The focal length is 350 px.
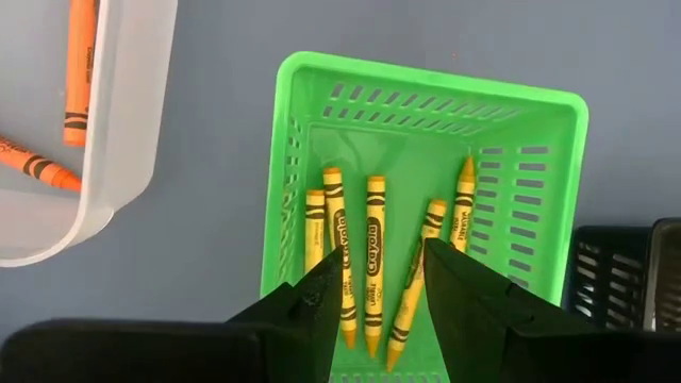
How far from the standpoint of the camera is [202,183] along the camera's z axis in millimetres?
163

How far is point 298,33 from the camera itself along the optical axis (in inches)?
6.36

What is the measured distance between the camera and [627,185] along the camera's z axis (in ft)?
0.67

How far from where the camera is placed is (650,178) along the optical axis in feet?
0.68

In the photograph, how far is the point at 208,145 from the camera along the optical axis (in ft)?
0.53

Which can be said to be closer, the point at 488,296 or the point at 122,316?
the point at 488,296

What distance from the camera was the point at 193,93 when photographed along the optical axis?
157 mm

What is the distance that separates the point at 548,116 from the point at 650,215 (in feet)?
0.46

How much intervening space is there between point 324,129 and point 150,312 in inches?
4.83

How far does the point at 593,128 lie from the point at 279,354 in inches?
8.81

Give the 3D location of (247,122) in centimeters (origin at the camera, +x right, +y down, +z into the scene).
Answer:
(-4.6, -3.4, 16.3)

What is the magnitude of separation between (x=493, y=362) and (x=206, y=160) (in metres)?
0.14

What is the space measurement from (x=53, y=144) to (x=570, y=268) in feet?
0.89

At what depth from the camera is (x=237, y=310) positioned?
17.4 centimetres

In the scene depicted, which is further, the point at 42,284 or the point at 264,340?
the point at 42,284

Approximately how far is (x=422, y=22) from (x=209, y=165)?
4.97 inches

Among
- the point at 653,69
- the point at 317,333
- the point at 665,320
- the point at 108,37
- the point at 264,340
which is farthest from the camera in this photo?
the point at 653,69

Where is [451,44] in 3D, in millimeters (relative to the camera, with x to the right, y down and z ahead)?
(55, -77, 175)

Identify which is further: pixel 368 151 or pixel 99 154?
pixel 368 151

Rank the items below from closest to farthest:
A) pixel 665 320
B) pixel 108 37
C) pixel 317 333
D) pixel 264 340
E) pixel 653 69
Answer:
pixel 264 340 → pixel 317 333 → pixel 108 37 → pixel 665 320 → pixel 653 69

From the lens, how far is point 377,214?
16.8 centimetres

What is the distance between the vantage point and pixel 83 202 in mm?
92

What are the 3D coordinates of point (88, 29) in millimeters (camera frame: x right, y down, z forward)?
(-105, -68, 140)
